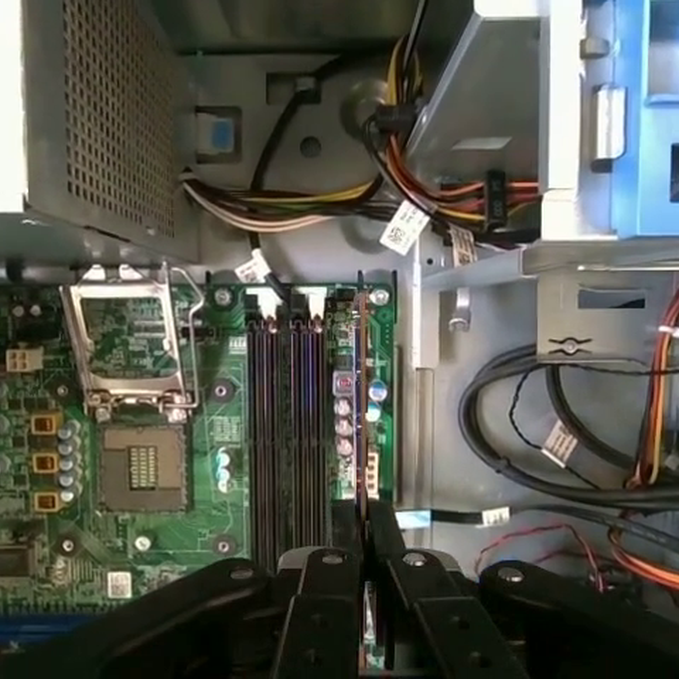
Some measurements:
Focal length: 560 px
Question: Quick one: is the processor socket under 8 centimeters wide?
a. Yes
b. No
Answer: a

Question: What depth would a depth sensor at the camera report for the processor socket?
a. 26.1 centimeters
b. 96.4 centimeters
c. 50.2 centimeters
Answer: a

